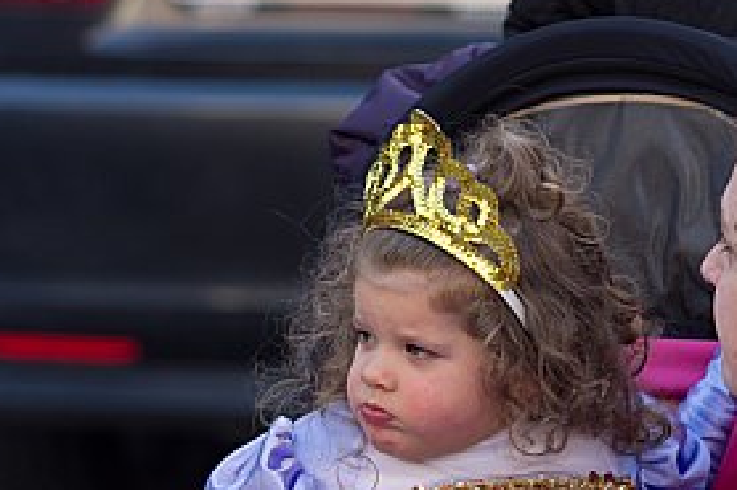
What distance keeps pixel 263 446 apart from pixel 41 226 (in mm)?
4989

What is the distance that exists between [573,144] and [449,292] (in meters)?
0.56

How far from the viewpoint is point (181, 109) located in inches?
437

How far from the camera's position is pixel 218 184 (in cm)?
1108

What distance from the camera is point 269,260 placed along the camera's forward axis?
36.4 feet

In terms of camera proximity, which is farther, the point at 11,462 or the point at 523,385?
the point at 11,462

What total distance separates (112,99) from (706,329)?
4585 millimetres

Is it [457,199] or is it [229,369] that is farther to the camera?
[229,369]

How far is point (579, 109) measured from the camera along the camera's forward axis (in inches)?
261

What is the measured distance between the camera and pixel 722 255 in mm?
5540

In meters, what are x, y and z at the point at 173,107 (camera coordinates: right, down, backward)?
(-0.31, -0.22, -11.11)

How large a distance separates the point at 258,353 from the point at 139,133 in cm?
41

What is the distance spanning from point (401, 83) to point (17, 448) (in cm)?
557

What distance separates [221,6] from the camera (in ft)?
37.2

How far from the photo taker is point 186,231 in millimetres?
11131

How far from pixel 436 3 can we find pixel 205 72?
0.39m

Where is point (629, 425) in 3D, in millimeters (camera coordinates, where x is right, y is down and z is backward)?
(235, 162, -6234)

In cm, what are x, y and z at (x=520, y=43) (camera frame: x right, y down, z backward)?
(14, -19, -653)

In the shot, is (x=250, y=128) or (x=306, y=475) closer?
(x=306, y=475)

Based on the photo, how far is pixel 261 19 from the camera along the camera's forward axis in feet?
37.1

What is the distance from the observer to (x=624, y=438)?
6.25m
